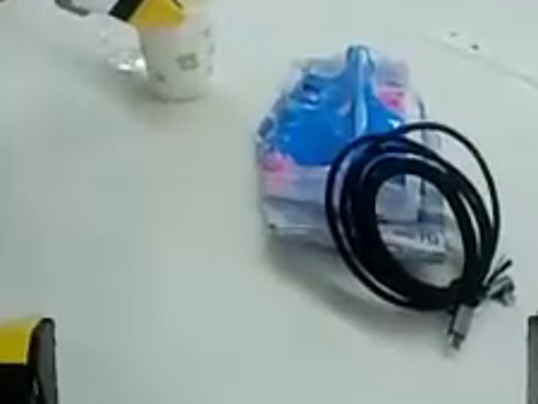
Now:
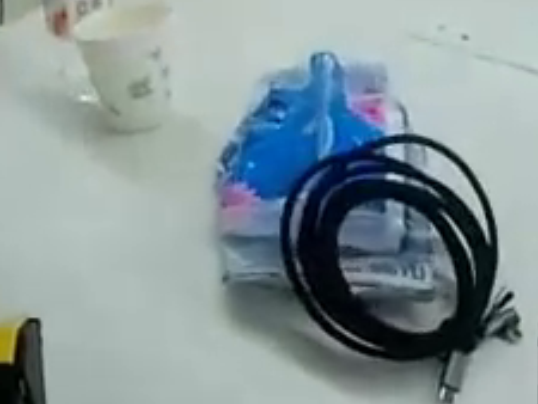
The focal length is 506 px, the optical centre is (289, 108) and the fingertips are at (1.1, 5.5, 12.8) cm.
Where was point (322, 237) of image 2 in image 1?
[363, 202]
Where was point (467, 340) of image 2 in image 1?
[471, 298]
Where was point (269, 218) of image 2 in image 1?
[307, 185]
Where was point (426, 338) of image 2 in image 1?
[439, 292]
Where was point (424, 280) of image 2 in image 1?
[437, 246]
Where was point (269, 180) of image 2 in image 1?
[305, 152]
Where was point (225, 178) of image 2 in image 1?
[264, 148]
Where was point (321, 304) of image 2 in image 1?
[357, 257]
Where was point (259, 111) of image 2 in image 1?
[294, 92]
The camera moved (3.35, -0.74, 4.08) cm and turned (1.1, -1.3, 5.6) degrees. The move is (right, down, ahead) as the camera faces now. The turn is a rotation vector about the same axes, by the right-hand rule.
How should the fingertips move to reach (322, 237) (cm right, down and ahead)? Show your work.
In image 1: (363, 202)
Lens distortion: small
Without the rotation = (363, 202) rotated by (-1.1, 1.3, -5.6) degrees = (384, 204)
Shift in x = 384 - 322 = 62 px
Pixels from centre = 384 - 289 = 95 px
Depth = (focal length · move right - pixels from centre · move ahead) / shift = (506 · 3.35 - 95 · 4.08) / 62 = (1695.1 - 387.6) / 62 = 1307.5 / 62 = 21.1 cm
Right of the camera = (x - centre x) · depth / focal length = (322 - 289) · 21.1 / 506 = 1.4 cm
Down from the camera = (y - centre y) · depth / focal length = (237 - 108) · 21.1 / 506 = 5.4 cm
From the fingertips = (right, down, depth) - fingertips = (1.4, 5.4, 21.1) - (1.1, 5.5, 12.8) = (0.3, -0.1, 8.3) cm
Is that point where the fingertips would close? no
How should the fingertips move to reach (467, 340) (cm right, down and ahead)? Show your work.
In image 1: (471, 298)
Lens distortion: too large to triangulate
Depth by eye ≈ 20.0 cm
Right of the camera ≈ 8.0 cm
Down from the camera ≈ 10.4 cm
From the fingertips = (right, down, depth) - fingertips = (8.0, 10.4, 20.0) - (1.1, 5.5, 12.8) = (6.9, 4.9, 7.2) cm
Is that point where the fingertips would close? no
